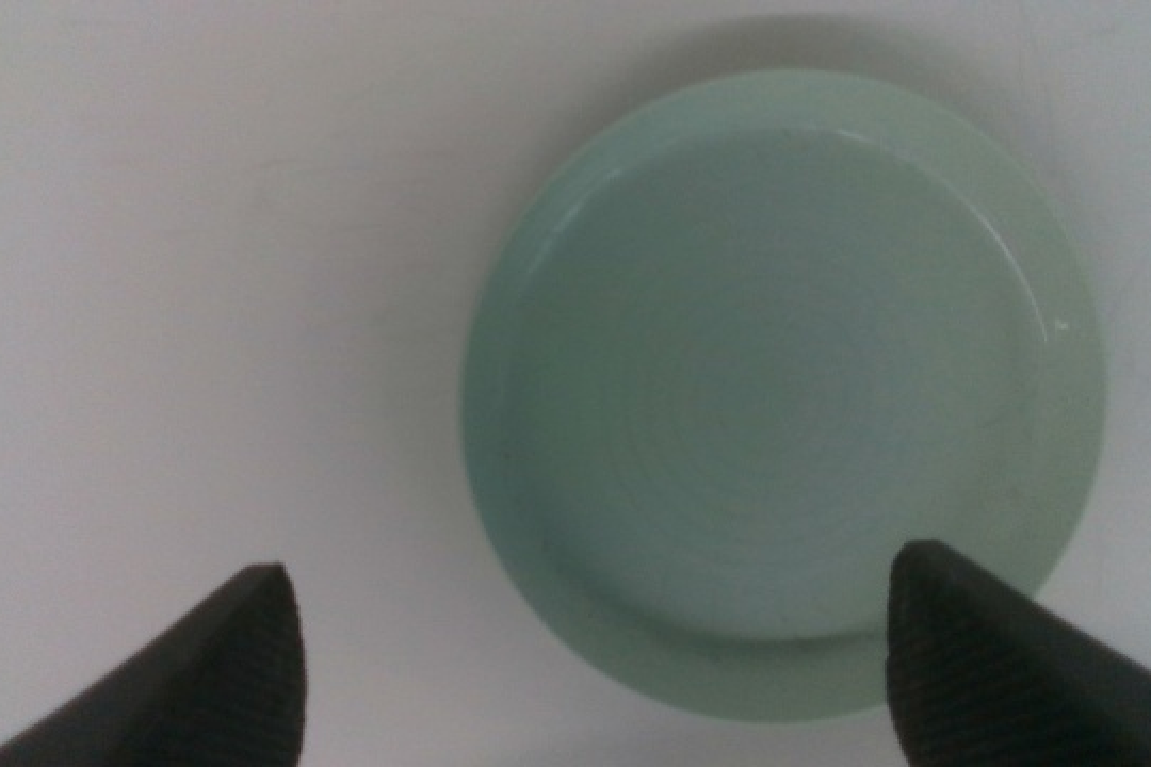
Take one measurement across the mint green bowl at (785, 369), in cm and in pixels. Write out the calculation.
True span ≈ 19.4 cm
Opposite edges: (515, 580), (1042, 199)
Span in the image = √((1042 − 515)² + (580 − 199)²) = 650 px
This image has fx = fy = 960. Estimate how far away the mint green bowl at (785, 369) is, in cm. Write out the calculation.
Depth = focal length × true span / span in the image = 960 × 19.4 / 650 = 28.7 cm
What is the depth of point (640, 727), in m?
0.293
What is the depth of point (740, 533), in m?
0.291
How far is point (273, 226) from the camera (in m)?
0.281
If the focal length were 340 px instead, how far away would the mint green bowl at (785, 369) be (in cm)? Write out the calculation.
Depth = focal length × true span / span in the image = 340 × 19.4 / 650 = 10.1 cm
